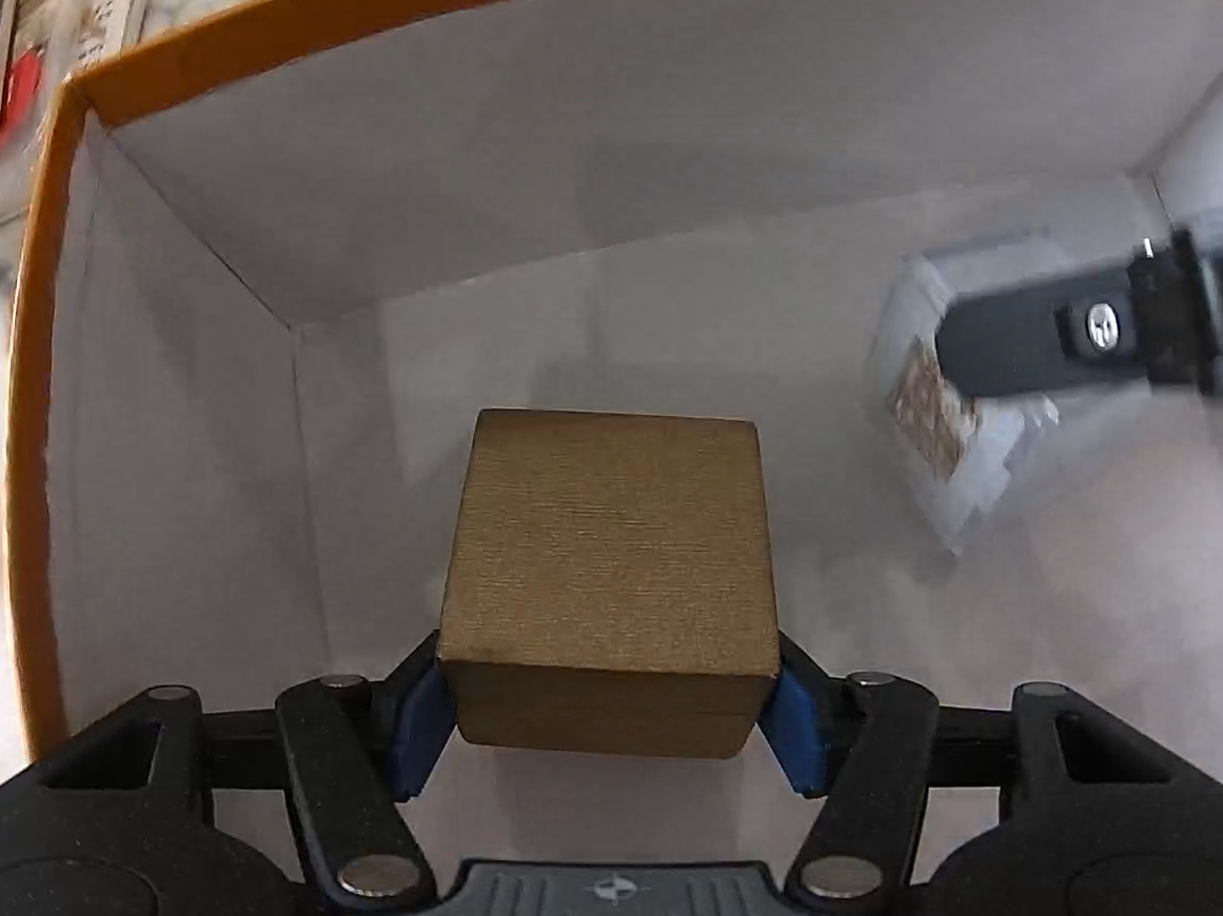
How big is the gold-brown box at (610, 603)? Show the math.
Real size ≈ 6.2 cm
Opposite edges: (603, 754), (621, 415)
Size in pixels = sqrt((621 - 603)^2 + (754 - 415)^2) = 339 px
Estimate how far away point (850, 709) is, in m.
0.100
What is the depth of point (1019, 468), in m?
0.134
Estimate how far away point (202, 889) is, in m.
0.054
